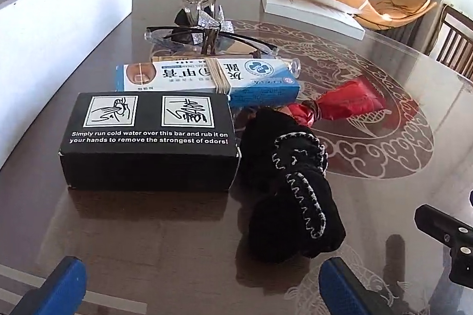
How broad is the black box in m? Answer in a sentence.
I'd say 0.063 m.
